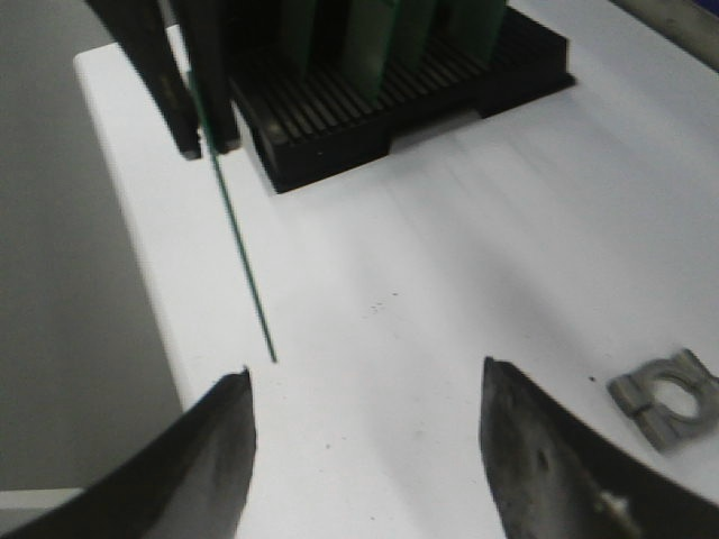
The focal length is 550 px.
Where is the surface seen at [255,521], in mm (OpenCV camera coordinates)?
(-50, 131, 276)

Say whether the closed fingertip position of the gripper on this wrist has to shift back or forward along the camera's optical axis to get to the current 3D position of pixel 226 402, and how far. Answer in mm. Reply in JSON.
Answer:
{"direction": "back", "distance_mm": 20}

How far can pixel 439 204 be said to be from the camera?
39.7 cm

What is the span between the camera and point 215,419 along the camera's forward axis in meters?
0.09

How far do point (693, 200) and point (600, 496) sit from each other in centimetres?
38.8

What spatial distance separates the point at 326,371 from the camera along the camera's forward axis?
32.3cm

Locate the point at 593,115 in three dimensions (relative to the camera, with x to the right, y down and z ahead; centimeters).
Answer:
(19.0, -11.3, 44.6)

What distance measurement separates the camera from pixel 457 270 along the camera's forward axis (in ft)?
1.19

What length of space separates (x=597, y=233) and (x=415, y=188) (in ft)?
0.42

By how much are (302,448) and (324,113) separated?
0.773ft

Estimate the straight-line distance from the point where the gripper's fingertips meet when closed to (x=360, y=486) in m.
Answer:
0.19

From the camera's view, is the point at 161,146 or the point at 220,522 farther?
the point at 161,146

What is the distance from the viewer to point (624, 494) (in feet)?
0.22

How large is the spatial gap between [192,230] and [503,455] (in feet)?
1.07

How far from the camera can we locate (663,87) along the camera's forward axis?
463 mm

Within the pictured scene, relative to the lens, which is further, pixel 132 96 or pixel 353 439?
pixel 132 96

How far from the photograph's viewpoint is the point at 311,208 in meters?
0.40

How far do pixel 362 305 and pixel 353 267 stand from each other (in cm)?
3.0

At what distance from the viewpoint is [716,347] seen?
1.057 feet

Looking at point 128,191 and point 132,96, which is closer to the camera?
point 128,191

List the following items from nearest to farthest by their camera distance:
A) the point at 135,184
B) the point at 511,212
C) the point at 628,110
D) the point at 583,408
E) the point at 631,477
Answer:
the point at 631,477
the point at 583,408
the point at 511,212
the point at 135,184
the point at 628,110

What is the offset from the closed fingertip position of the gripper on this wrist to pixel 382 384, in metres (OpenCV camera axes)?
(0.012, 0.041, 0.200)

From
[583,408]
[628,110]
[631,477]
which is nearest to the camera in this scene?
[631,477]

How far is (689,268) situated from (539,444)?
0.33 metres

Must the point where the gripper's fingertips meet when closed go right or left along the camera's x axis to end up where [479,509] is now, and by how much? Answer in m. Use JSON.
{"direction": "right", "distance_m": 0.058}

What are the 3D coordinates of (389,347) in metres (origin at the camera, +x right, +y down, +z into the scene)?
(0.020, 0.054, 0.331)

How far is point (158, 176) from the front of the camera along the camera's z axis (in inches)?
16.68
